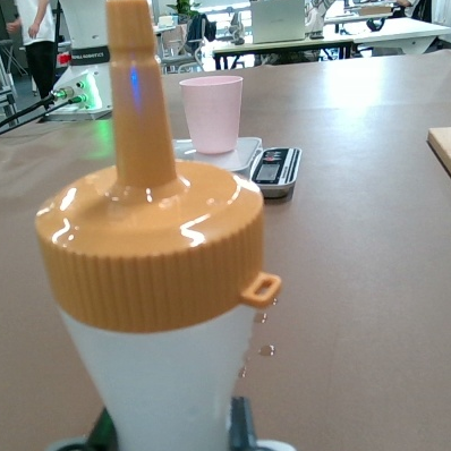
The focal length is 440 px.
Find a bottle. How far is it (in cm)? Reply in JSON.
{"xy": [151, 243], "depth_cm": 8.4}
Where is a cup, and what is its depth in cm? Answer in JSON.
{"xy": [211, 96], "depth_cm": 50.1}
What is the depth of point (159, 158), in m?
0.095
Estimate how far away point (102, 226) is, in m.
0.089
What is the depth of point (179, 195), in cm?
9.6
